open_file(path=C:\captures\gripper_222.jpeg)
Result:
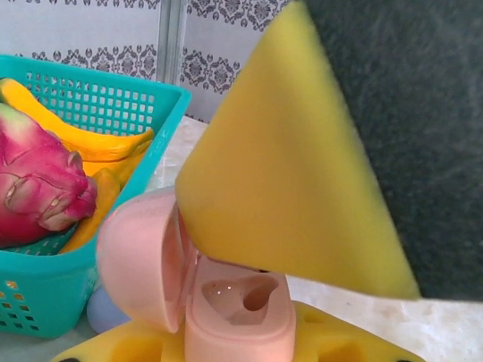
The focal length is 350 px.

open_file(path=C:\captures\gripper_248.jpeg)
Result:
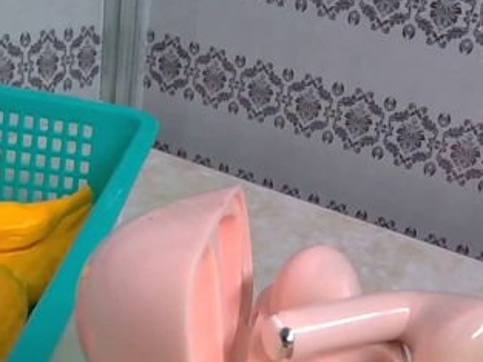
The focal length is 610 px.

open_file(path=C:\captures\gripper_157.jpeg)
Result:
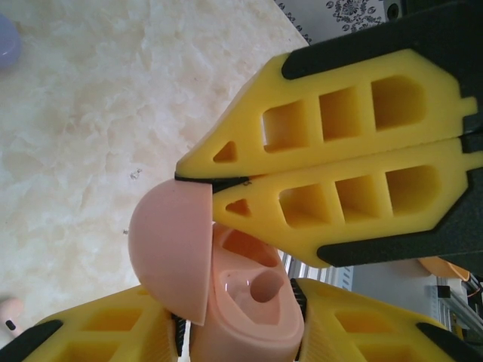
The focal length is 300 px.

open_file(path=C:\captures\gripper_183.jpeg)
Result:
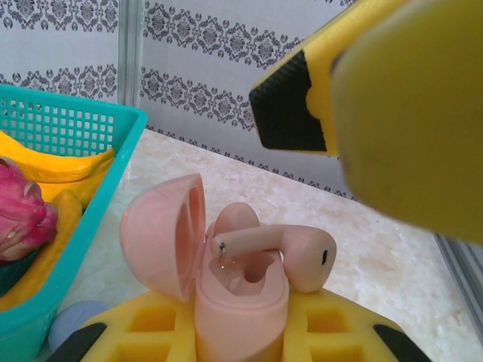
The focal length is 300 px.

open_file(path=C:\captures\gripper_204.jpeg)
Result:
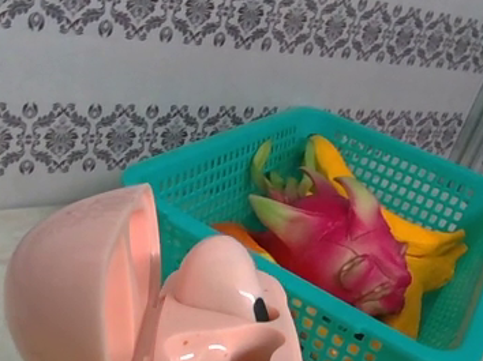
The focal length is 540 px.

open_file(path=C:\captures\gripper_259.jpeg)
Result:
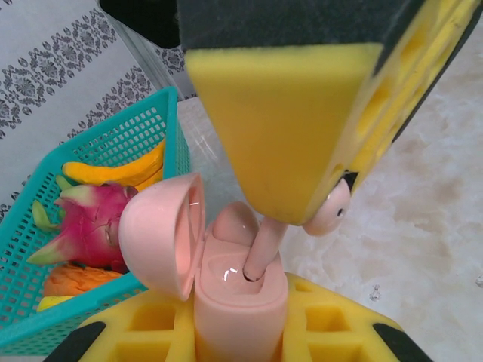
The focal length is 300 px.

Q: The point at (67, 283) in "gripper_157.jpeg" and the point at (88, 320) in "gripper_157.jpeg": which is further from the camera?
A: The more distant is the point at (67, 283) in "gripper_157.jpeg".
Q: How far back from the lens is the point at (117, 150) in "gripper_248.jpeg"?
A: About 0.462 m.
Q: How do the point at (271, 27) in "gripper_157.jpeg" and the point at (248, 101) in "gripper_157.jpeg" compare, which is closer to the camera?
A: The closer one is the point at (248, 101) in "gripper_157.jpeg".
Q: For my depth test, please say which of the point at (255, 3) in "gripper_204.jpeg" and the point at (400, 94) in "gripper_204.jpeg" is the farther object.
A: The point at (400, 94) in "gripper_204.jpeg" is more distant.
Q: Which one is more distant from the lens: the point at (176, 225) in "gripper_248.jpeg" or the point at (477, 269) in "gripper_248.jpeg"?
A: The point at (477, 269) in "gripper_248.jpeg" is the more distant one.
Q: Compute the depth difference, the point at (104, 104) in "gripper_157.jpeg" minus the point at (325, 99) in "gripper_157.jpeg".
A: 0.211 m.
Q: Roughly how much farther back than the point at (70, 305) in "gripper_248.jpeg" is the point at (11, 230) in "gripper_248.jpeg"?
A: by 0.141 m
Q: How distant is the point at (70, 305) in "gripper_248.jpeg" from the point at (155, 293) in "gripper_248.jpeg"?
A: Close to 0.198 m.
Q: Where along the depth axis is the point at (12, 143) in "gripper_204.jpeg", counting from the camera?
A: It's about 0.472 m away.
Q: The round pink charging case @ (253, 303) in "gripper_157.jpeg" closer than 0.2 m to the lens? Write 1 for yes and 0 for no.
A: 1
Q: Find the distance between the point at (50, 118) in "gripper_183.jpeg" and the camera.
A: Around 0.409 m.
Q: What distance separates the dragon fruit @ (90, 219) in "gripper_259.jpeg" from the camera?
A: Approximately 0.317 m.
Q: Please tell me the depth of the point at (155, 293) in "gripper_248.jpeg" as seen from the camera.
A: Roughly 0.063 m from the viewpoint.
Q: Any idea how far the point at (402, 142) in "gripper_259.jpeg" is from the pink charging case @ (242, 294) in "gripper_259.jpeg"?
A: roughly 0.327 m
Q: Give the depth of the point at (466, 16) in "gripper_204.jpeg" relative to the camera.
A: Approximately 0.729 m.
